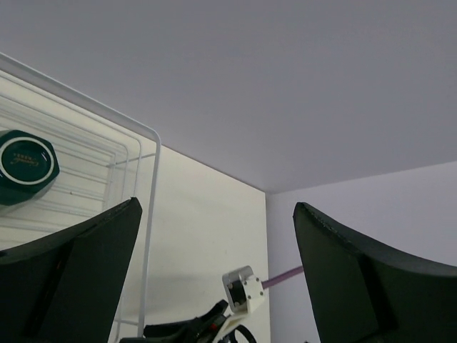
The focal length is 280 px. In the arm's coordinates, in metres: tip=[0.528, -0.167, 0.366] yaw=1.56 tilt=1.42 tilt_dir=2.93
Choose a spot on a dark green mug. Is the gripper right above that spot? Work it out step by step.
Dark green mug: at (29, 164)
Going straight down, the gripper lands: left of the picture
Offset right in the picture ≈ -0.033 m, after correcting for the viewing angle (in raw pixels, the point is right of the landing spot)
Offset up in the picture ≈ 0.072 m
Picture right, in the arm's axes = (cos(yaw), sin(yaw)) = (cos(1.56), sin(1.56)) = (0.011, 1.000)
Picture up, in the arm's axes = (-sin(yaw), cos(yaw)) = (-1.000, 0.011)
Move = offset right × picture right + offset up × picture up = -0.033 × (0.011, 1.000) + 0.072 × (-1.000, 0.011) = (-0.072, -0.032) m
New position = tip + move = (0.528, -0.167) + (-0.072, -0.032) = (0.456, -0.199) m
Length of the move = √((-0.072)² + (-0.032)²) = 0.079 m
Lined up (within 0.02 m)? 0.079 ≥ 0.02, so no
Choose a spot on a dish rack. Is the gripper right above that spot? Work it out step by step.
Dish rack: at (108, 153)
Going straight down, the gripper lands: left of the picture
Offset right in the picture ≈ 0.111 m
Offset up in the picture ≈ 0.190 m
Picture right, in the arm's axes = (cos(yaw), sin(yaw)) = (cos(1.56), sin(1.56)) = (0.011, 1.000)
Picture up, in the arm's axes = (-sin(yaw), cos(yaw)) = (-1.000, 0.011)
Move = offset right × picture right + offset up × picture up = 0.111 × (0.011, 1.000) + 0.190 × (-1.000, 0.011) = (-0.189, 0.113) m
New position = tip + move = (0.528, -0.167) + (-0.189, 0.113) = (0.339, -0.054) m
Length of the move = √((-0.189)² + 0.113²) = 0.220 m
Lined up (within 0.02 m)? 0.220 ≥ 0.02, so no
